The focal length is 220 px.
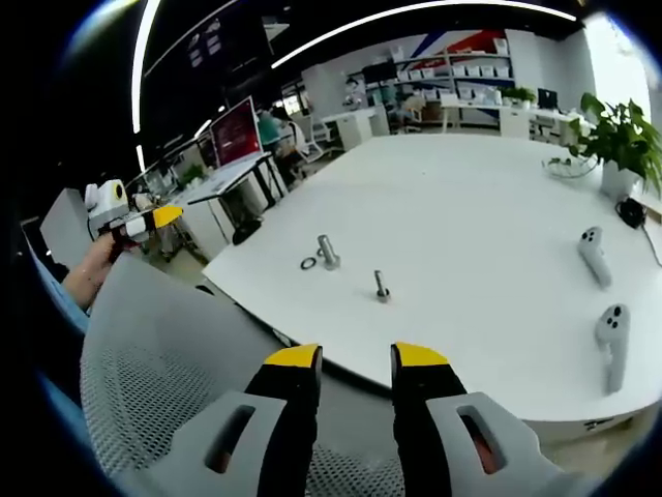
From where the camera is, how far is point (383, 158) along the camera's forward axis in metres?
0.844

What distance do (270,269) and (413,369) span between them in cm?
44.3

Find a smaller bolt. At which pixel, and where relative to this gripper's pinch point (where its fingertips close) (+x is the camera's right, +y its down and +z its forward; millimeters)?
[382,287], offset (40, 1, 187)

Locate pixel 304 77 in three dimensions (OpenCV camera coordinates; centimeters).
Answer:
(-114.4, -460.4, 447.7)

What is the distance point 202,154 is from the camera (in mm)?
3936

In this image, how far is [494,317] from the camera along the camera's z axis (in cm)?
24.2

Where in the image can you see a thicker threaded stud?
[328, 252]

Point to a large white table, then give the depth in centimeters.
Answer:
(486, 197), 45.4 centimeters

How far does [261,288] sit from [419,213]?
0.386 meters

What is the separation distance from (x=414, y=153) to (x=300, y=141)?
7.749 ft

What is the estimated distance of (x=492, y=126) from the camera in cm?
350.7

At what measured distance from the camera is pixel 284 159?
2.681m

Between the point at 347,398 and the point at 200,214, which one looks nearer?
the point at 347,398

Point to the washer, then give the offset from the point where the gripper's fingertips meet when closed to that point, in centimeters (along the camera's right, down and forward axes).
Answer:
(308, 263), offset (-9.1, -2.5, 32.3)

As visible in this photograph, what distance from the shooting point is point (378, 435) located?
0.179 m

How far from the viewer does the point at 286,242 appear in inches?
21.43

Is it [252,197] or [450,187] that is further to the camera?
[252,197]

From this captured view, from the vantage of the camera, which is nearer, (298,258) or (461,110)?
(298,258)

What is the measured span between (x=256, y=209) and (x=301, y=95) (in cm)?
433.2

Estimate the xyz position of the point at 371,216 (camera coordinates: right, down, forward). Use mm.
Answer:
(59, -76, 521)

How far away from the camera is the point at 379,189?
62.3cm
